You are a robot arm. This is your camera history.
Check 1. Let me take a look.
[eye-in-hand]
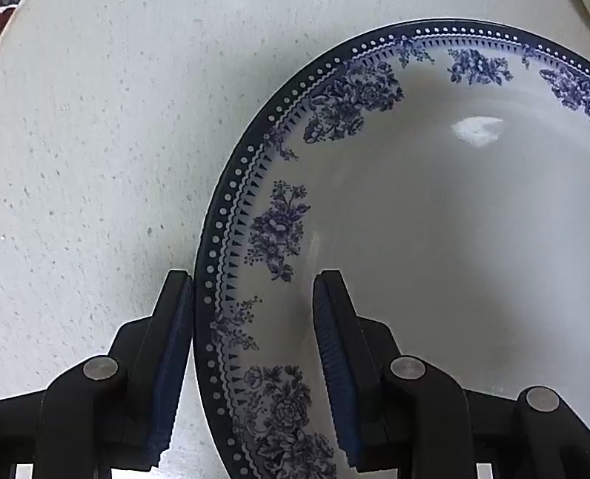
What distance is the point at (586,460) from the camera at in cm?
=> Roughly 5.9 centimeters.
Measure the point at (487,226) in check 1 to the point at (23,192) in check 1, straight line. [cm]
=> Roughly 18.2 centimeters.
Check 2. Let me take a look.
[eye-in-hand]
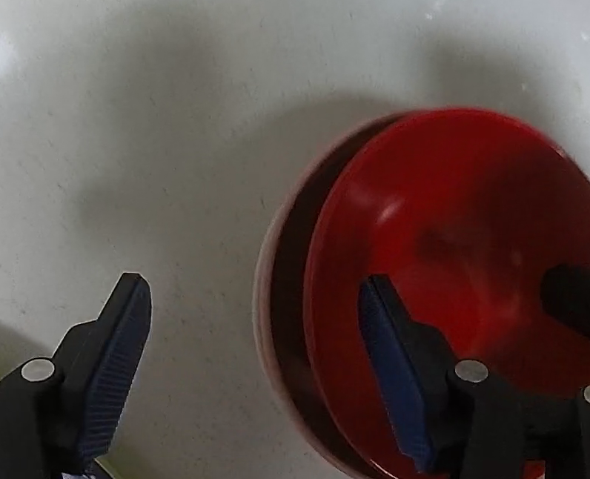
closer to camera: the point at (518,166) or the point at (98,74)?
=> The point at (518,166).
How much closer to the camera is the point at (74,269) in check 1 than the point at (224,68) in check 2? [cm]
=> 4.9 centimeters.
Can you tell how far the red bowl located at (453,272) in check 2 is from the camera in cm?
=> Roughly 17.2 centimeters.
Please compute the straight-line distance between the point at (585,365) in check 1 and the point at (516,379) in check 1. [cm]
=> Roughly 3.1 centimeters.
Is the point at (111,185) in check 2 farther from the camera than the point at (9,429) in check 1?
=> Yes.
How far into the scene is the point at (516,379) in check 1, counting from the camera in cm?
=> Roughly 14.1 centimeters.
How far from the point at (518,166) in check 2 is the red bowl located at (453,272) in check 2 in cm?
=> Roughly 4.8 centimeters.
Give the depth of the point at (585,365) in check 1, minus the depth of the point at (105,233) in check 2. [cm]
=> -4.1 centimeters.
